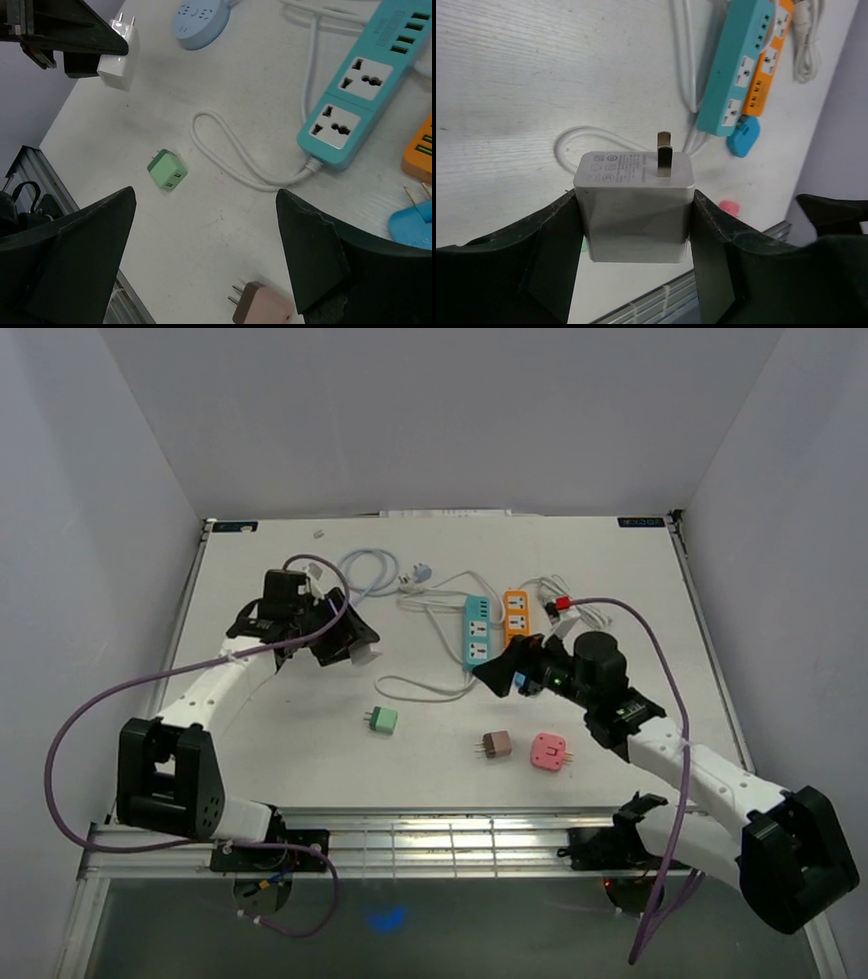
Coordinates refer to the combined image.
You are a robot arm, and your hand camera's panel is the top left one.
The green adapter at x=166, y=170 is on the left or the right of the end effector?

Left.

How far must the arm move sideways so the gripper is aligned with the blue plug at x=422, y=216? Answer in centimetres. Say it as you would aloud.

Right: seventeen centimetres.

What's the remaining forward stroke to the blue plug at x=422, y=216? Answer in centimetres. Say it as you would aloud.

Two centimetres.

